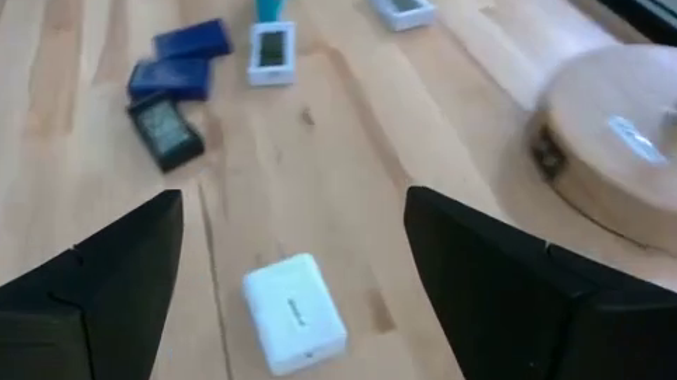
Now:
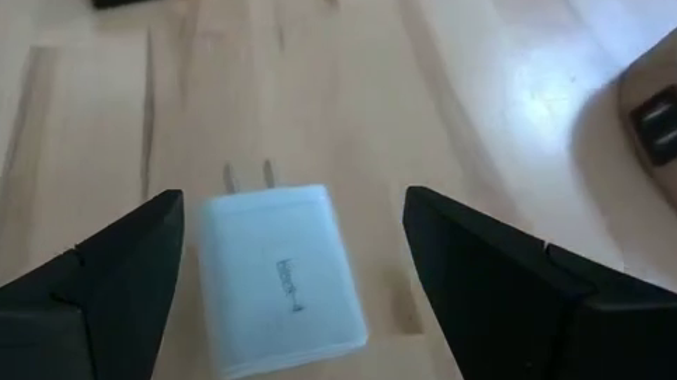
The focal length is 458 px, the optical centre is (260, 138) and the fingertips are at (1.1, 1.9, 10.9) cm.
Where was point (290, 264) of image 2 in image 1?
[295, 300]
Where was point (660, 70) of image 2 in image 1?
[540, 116]
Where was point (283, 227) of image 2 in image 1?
[289, 281]
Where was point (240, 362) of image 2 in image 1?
[276, 358]
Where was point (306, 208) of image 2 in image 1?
[301, 267]
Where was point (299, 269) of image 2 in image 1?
[301, 303]
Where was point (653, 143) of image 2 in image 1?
[547, 166]
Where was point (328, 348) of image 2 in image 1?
[324, 343]
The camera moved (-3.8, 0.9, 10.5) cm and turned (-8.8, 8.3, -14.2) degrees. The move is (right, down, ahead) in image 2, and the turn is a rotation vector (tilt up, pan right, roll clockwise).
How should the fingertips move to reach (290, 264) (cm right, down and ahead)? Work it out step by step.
Same point in image 1: (295, 300)
Lens distortion: small
Without the rotation = (295, 300) rotated by (8.8, -8.3, 14.2) degrees = (198, 221)
Parallax in x = 198 - 290 = -92 px
Pixels from centre = 198 - 260 = -62 px
Depth = (focal length · move right - pixels from centre · move ahead) / parallax = (458 · (-3.8) - (-62) · 10.5) / (-92) = (-1740.4 - (-651)) / (-92) = -1089.4 / (-92) = 11.8 cm
Right of the camera = (x - centre x) · depth / focal length = (290 - 260) · 11.8 / 458 = 0.8 cm
Down from the camera = (y - centre y) · depth / focal length = (264 - 138) · 11.8 / 458 = 3.2 cm
From the fingertips = (right, down, depth) - fingertips = (0.8, 3.2, 11.8) - (1.1, 1.9, 10.9) = (-0.3, 1.3, 0.9) cm
Between the fingers? maybe
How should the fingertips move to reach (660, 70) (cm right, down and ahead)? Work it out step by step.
Same point in image 1: (540, 116)
Lens distortion: small
Without the rotation = (540, 116) rotated by (8.8, -8.3, 14.2) degrees = (463, 107)
Parallax in x = 463 - 660 = -197 px
Pixels from centre = 463 - 260 = 203 px
Depth = (focal length · move right - pixels from centre · move ahead) / parallax = (458 · (-3.8) - 203 · 10.5) / (-197) = (-1740.4 - 2131.5) / (-197) = -3871.9 / (-197) = 19.7 cm
Right of the camera ≈ 17.5 cm
Down from the camera ≈ -2.9 cm
From the fingertips = (right, down, depth) - fingertips = (17.5, -2.9, 19.7) - (1.1, 1.9, 10.9) = (16.4, -4.8, 8.8) cm
Between the fingers? no
